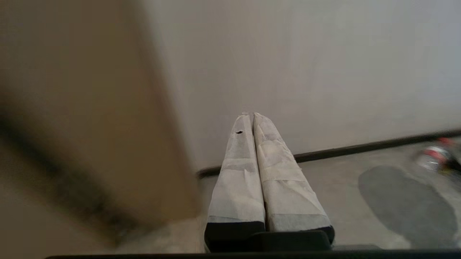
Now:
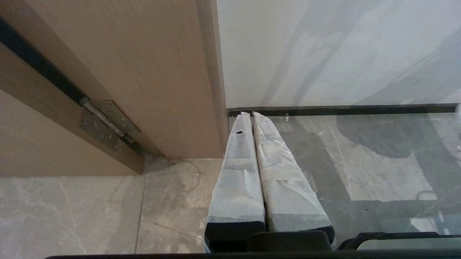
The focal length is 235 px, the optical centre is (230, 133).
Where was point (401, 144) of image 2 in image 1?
[387, 186]
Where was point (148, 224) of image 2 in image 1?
out of view
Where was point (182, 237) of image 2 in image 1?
out of view
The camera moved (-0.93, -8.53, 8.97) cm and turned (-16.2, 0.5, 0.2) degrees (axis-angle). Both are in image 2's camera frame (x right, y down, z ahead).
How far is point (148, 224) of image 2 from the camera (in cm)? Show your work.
In image 1: out of view, so can't triangulate
Depth by eye ≈ 66.9 cm
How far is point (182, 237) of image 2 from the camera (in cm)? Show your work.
In image 1: out of view, so can't triangulate
Depth by eye ≈ 65.9 cm
